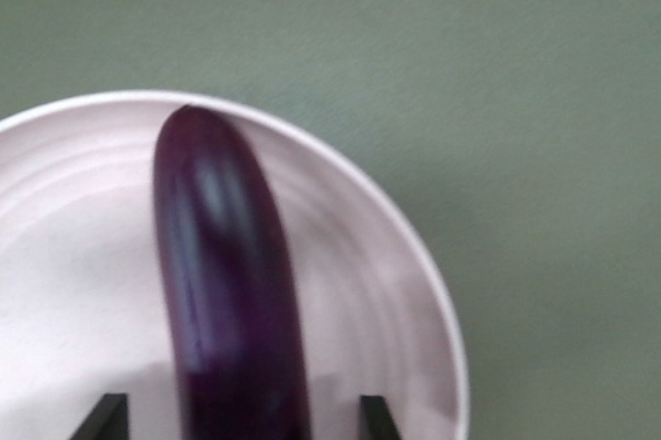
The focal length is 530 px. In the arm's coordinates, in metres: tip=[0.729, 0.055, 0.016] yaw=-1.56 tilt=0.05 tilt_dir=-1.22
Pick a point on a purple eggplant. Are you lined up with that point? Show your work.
Purple eggplant: at (232, 320)
Spot straight below the gripper: (243, 416)
Offset right in the picture ≈ -0.002 m
Offset up in the picture ≈ 0.036 m
Picture right, in the arm's axes = (cos(yaw), sin(yaw)) = (cos(-1.56), sin(-1.56)) = (0.011, -1.000)
Picture up, in the arm's axes = (-sin(yaw), cos(yaw)) = (1.000, 0.011)
Move = offset right × picture right + offset up × picture up = -0.002 × (0.011, -1.000) + 0.036 × (1.000, 0.011) = (0.036, 0.002) m
Target = tip + move = (0.729, 0.055) + (0.036, 0.002) = (0.765, 0.057) m
Distance to move = √(0.036² + 0.002²) = 0.036 m
Lined up (within 0.02 m)? 0.036 ≥ 0.02, so no
